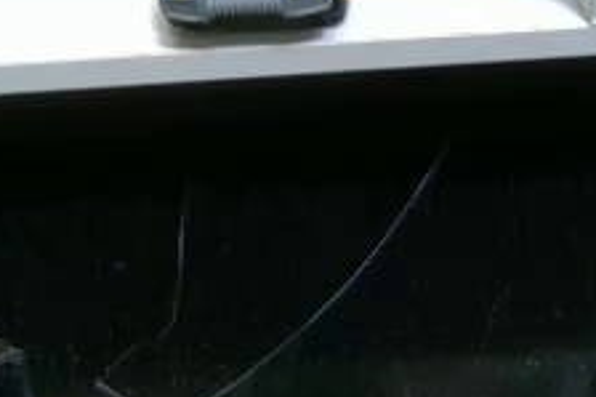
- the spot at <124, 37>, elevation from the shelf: 0 millimeters
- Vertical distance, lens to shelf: 143 millimeters
